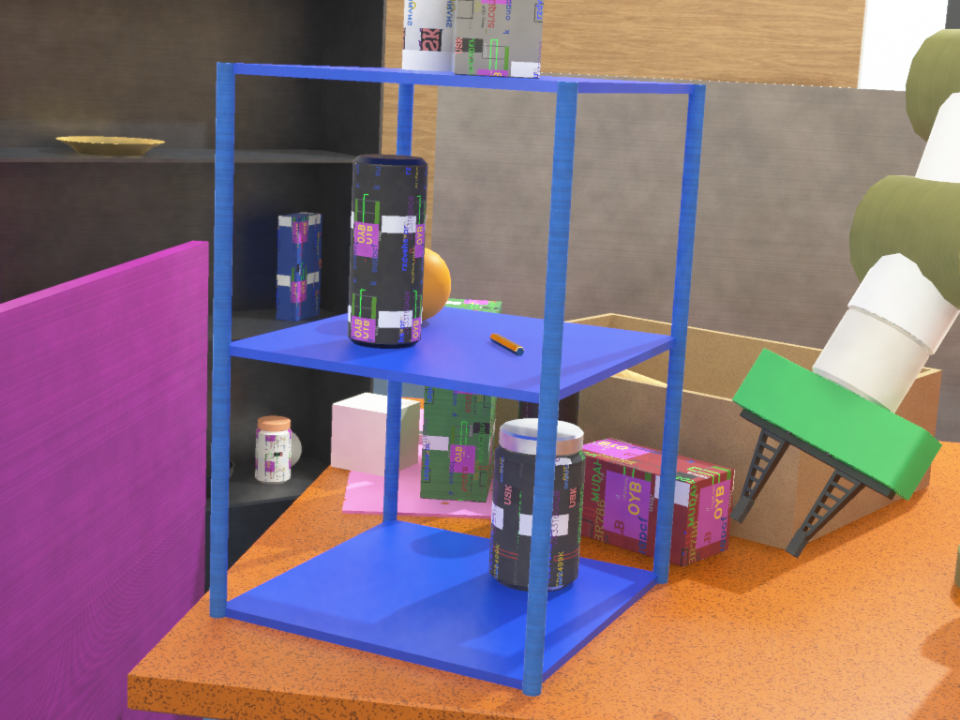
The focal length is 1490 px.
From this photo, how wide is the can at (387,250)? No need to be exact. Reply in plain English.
The true width of the can at (387,250) is 0.05 m.
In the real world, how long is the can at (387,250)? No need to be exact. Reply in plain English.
Taking its longest dimension, the can at (387,250) measures about 0.14 m.
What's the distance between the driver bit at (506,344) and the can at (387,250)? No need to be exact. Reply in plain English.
Between the driver bit at (506,344) and the can at (387,250), the distance is 0.11 m.
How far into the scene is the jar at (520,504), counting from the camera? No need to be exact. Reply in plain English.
The depth of the jar at (520,504) is 1.13 m.
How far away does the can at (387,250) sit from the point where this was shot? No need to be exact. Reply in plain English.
The distance from the camera to the can at (387,250) is 1.04 m.
